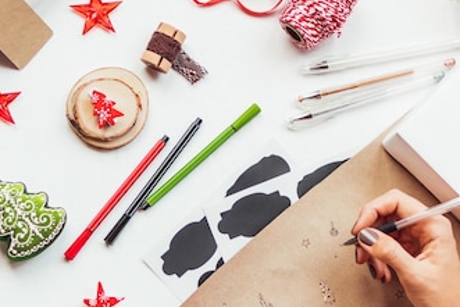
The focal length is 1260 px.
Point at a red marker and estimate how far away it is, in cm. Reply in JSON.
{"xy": [116, 199], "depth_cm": 113.5}
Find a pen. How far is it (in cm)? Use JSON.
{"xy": [378, 57], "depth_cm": 115.8}
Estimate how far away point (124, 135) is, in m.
1.14
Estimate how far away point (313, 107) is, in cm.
115.2
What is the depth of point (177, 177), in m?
1.14
